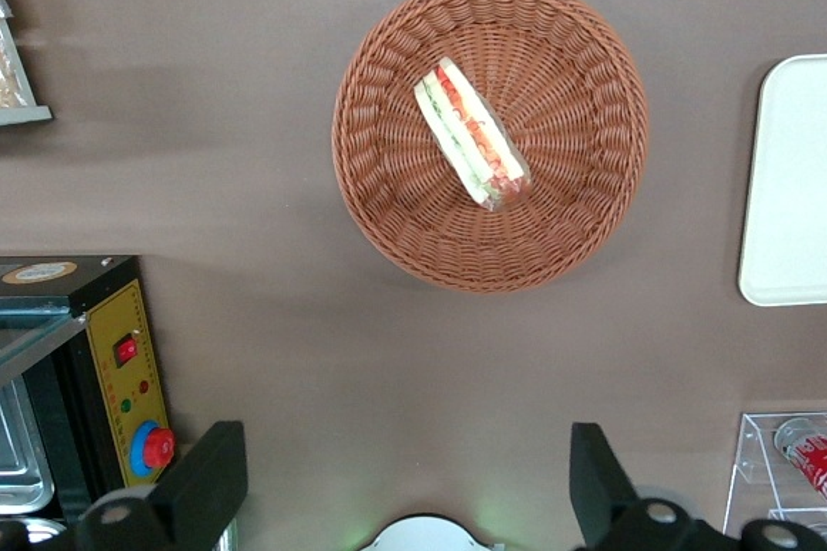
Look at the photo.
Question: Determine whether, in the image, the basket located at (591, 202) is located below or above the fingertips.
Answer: Above

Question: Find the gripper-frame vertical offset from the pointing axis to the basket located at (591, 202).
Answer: Up by 1.5 in

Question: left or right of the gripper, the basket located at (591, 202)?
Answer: Right

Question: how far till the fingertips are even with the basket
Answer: 15.8 in

